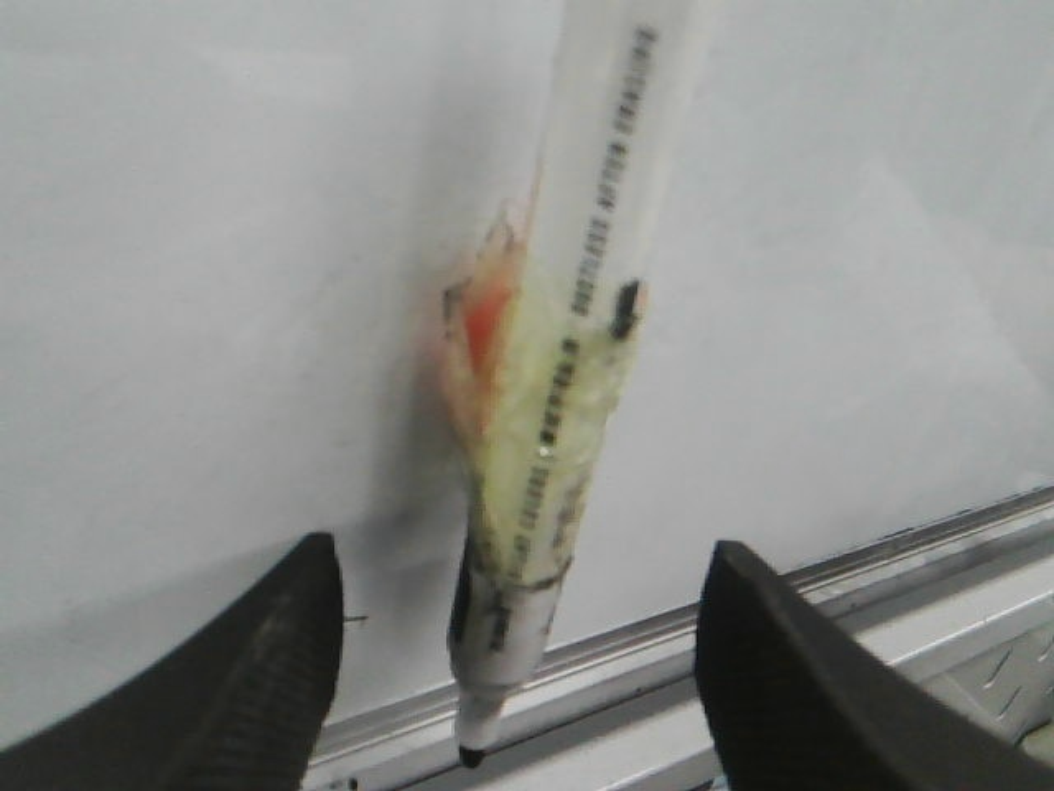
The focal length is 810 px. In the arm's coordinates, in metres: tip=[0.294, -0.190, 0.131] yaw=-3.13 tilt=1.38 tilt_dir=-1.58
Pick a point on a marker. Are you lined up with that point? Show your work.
Marker: at (544, 320)
Spot straight below the gripper: (497, 713)
Offset right in the image ≈ -0.007 m, after correcting for the viewing angle (in raw pixels, the point is right of the landing spot)
Offset up in the image ≈ -0.013 m, after correcting for the viewing angle (in raw pixels, the point is above the landing spot)
Image right, in the arm's axes = (cos(yaw), sin(yaw)) = (cos(-3.13), sin(-3.13)) = (-1.000, -0.012)
Image up, in the arm's axes = (-sin(yaw), cos(yaw)) = (0.012, -1.000)
Move = offset right × image right + offset up × image up = -0.007 × (-1.000, -0.012) + (-0.013) × (0.012, -1.000) = (0.007, 0.013) m
New position = tip + move = (0.294, -0.190) + (0.007, 0.013) = (0.301, -0.177) m
Distance to move = √(0.007² + 0.013²) = 0.015 m
Lined up (within 0.02 m)? 0.015 < 0.02, so yes
